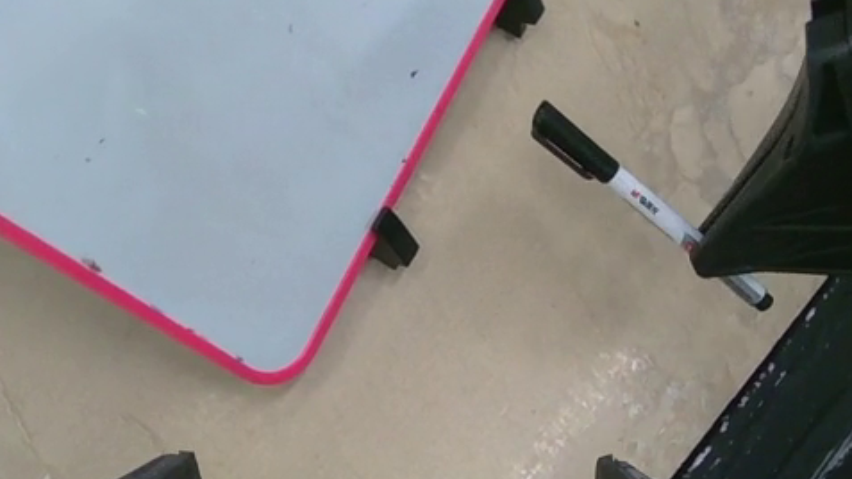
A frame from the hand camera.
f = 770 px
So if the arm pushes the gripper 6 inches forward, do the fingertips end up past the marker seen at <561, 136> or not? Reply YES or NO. NO
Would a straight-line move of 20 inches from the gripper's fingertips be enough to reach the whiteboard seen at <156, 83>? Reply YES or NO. YES
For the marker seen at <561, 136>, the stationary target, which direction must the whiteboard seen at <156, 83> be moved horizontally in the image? right
